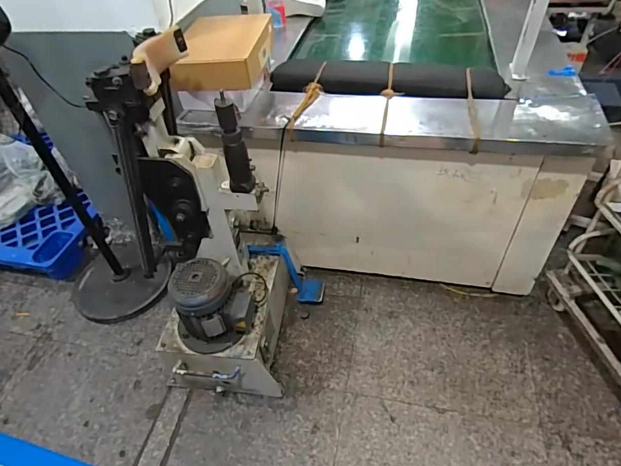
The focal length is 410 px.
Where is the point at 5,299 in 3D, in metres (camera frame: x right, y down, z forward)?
(-1.224, 0.266, 1.634)

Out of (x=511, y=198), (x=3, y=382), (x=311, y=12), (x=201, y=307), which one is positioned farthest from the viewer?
(x=311, y=12)

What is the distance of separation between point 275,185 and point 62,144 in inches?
33.34

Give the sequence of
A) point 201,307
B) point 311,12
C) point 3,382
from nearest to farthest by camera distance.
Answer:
point 201,307
point 3,382
point 311,12

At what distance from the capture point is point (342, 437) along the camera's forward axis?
1.238 meters

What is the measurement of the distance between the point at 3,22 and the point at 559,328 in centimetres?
192.6

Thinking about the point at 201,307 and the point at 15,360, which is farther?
the point at 15,360

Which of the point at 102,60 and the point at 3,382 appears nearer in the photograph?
the point at 102,60

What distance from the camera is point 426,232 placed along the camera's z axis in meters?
1.421

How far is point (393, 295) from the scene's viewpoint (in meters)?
1.575

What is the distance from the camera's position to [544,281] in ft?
4.889

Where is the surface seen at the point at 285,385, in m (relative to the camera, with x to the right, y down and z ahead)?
(-0.084, 0.504, 1.343)

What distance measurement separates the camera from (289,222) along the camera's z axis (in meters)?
1.495

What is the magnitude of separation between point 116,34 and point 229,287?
31.83 inches

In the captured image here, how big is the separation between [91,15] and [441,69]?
3.647 feet

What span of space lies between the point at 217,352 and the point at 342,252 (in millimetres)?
601

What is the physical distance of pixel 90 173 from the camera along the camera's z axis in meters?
1.651

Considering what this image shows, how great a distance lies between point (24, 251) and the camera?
5.515 ft

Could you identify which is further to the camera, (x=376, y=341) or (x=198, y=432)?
(x=376, y=341)

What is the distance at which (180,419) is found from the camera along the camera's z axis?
51.16 inches

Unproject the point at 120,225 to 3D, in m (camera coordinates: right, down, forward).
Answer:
(-0.836, -0.032, 1.788)

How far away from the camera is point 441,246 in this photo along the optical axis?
1452mm

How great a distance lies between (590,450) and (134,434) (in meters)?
1.352
